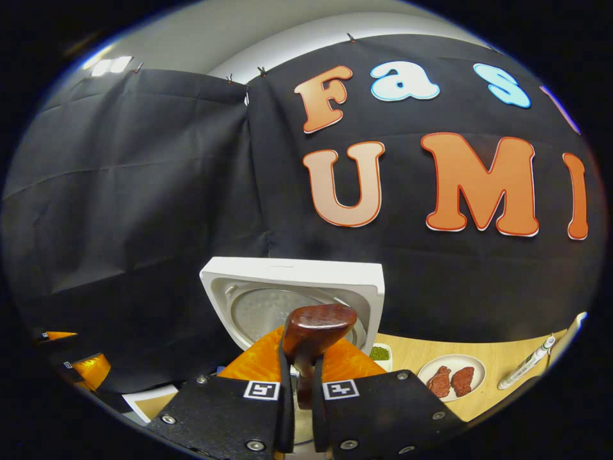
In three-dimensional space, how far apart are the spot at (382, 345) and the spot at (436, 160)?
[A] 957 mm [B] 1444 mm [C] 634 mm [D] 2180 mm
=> C
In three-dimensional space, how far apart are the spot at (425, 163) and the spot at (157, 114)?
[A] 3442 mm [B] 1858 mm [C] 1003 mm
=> C
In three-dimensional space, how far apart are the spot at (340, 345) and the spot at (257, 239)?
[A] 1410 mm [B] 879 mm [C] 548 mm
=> B
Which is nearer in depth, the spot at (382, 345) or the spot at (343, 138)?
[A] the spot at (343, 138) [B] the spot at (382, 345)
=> B
